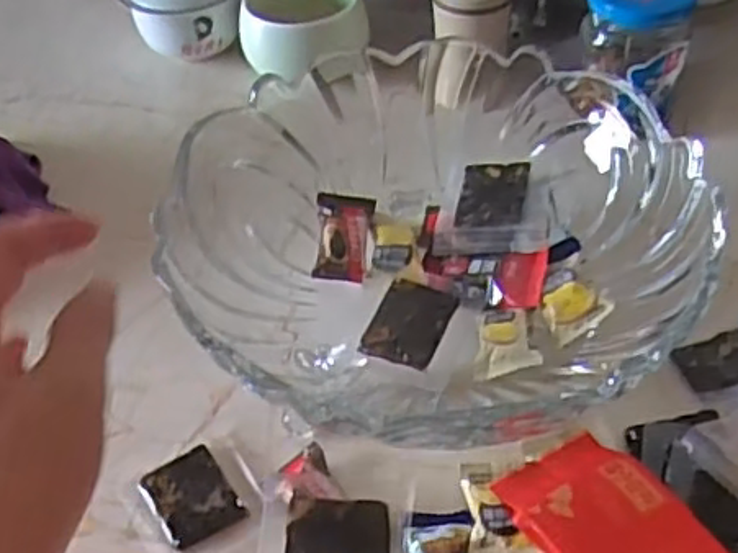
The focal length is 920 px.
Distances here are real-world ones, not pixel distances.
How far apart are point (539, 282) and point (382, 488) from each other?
11.6cm

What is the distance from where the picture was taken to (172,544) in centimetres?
38.6

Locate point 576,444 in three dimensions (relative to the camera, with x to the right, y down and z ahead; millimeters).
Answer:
(89, 72, 391)

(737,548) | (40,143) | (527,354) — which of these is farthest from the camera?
(40,143)

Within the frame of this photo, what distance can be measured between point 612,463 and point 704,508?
0.039m

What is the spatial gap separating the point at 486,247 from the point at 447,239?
0.067 ft

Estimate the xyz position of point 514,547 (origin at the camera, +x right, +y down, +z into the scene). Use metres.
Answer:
(0.058, 0.108, 0.365)

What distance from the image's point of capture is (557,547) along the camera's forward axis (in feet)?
1.136

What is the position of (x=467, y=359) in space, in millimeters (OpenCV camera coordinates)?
(43, 36, 399)

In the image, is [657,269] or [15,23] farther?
[15,23]

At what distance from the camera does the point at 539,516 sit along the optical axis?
35.6 cm

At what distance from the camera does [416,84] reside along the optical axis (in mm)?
475

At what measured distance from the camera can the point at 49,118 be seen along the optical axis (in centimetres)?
60.5

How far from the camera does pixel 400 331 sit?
0.406 meters

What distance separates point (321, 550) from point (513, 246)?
166mm

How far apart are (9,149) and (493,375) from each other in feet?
1.057

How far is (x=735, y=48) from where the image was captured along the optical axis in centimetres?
61.7

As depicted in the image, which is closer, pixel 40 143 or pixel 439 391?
pixel 439 391

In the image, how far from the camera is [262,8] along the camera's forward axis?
1.923ft

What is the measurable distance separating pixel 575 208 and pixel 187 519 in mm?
229

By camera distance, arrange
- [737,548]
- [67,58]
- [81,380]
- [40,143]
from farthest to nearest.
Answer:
1. [67,58]
2. [40,143]
3. [737,548]
4. [81,380]

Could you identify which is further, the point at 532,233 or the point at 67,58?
the point at 67,58

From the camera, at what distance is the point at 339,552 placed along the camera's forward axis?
0.369 metres
